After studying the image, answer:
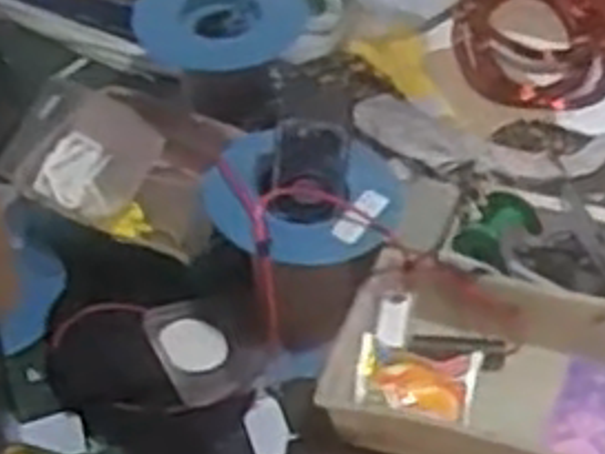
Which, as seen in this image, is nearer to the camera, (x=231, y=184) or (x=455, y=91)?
(x=231, y=184)

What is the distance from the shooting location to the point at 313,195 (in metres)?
1.043

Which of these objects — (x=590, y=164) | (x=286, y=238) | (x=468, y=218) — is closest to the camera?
(x=286, y=238)

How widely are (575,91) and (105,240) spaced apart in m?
0.499

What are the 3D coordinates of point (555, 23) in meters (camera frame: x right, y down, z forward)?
(0.271, -0.219, 1.419)

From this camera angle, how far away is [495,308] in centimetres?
110.3

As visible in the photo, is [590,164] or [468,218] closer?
[468,218]

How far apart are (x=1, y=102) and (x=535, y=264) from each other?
573 mm

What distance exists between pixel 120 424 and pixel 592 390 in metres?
0.382

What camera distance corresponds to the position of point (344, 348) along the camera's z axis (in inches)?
41.80

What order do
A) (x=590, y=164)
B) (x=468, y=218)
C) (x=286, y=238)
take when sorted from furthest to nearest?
1. (x=590, y=164)
2. (x=468, y=218)
3. (x=286, y=238)

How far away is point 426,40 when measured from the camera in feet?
4.570

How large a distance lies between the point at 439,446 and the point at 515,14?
57.2 centimetres

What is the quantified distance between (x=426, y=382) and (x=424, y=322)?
0.264 feet

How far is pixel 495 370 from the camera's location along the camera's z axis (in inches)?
43.55

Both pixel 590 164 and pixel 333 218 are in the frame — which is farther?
pixel 590 164

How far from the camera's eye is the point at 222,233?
104.9 cm

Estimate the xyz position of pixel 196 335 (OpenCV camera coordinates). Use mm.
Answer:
(-86, 88, 1095)

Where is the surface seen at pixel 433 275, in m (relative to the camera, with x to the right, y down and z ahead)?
(0.108, 0.040, 1.100)

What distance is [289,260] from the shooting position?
1.019 m

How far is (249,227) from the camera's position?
102.4 cm

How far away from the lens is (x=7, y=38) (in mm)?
1411

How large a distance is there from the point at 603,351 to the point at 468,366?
0.400 feet
